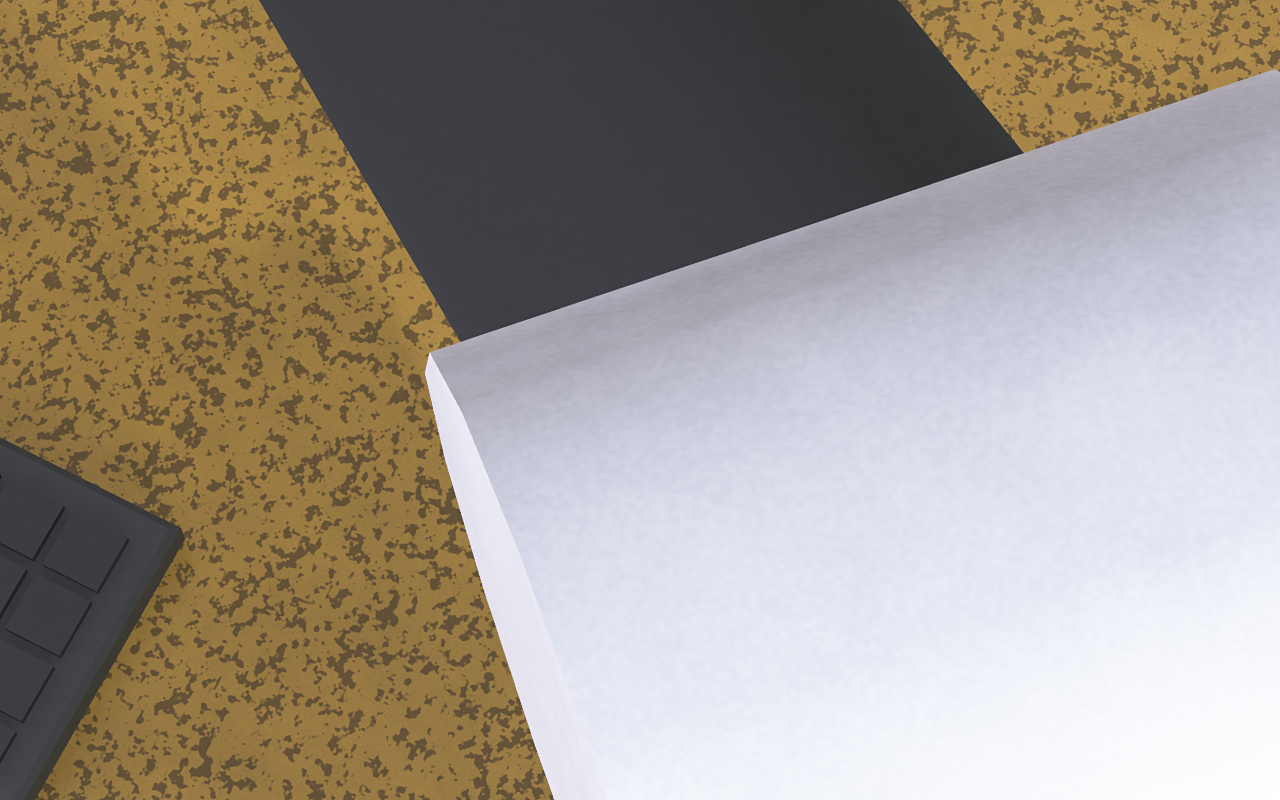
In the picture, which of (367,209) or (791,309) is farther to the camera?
(367,209)

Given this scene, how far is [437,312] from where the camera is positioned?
89.3cm

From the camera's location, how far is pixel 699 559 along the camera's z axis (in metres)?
0.265

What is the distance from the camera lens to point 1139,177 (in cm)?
28.5

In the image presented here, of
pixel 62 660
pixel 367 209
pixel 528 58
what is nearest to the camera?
pixel 528 58

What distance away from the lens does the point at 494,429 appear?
275mm

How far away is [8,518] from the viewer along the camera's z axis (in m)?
0.856

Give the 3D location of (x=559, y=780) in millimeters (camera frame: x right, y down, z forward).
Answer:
(-8, 36, 314)

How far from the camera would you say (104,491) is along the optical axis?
863mm

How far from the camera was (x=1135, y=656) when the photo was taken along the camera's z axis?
267 millimetres

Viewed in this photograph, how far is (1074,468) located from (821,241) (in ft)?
0.117

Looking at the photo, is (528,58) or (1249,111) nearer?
(1249,111)

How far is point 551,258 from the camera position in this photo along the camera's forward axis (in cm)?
31.3

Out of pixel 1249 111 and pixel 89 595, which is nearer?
pixel 1249 111

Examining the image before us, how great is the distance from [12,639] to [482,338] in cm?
58.0

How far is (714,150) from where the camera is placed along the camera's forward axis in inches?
12.08

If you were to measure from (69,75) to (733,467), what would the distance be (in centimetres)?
67.3

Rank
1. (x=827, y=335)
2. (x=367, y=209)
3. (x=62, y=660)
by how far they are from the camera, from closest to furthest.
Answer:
(x=827, y=335)
(x=62, y=660)
(x=367, y=209)

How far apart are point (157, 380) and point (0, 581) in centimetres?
7.2

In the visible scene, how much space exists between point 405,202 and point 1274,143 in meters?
0.097

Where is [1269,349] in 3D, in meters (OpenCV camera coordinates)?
(0.051, -0.004, 0.271)

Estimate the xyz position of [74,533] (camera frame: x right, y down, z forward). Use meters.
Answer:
(-0.145, 0.034, 0.855)
